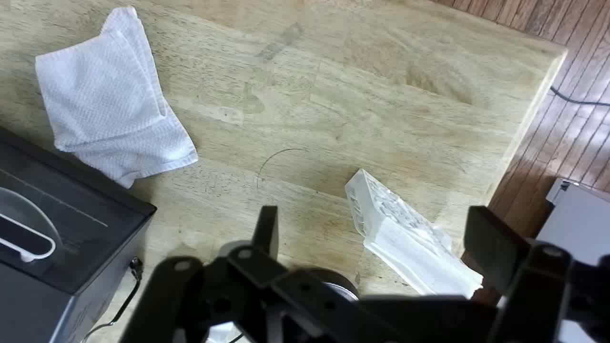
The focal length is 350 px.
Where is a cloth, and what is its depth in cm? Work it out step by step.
Pixel: (111, 100)
Opposite edges: (80, 43), (138, 178)
Size in pixels = sqrt((138 - 80)**2 + (178 - 43)**2) = 147 px
Real size ~ 20.0 cm
Depth = focal length * real size / size in pixels = 350 * 20.0 / 147 = 47.6 cm
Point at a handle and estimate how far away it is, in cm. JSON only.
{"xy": [24, 239], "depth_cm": 34.9}
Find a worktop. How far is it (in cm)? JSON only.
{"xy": [295, 114], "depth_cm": 51.4}
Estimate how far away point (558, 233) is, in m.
1.29
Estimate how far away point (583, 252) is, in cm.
118.4
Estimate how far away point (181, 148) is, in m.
0.52
